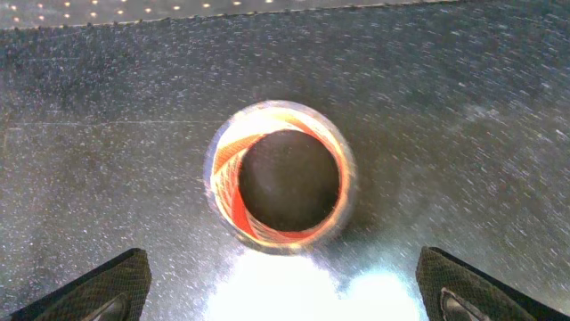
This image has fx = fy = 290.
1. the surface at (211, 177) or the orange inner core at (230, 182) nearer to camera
The surface at (211, 177).
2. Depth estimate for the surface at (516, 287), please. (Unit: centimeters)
Approx. 18.2 cm.
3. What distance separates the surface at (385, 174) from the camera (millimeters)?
Approx. 205 mm.
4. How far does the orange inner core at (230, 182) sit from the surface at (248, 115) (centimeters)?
Approx. 5.1 cm.
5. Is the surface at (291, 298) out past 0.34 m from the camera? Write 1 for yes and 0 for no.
0
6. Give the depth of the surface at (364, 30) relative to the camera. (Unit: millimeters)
Approx. 222 mm.
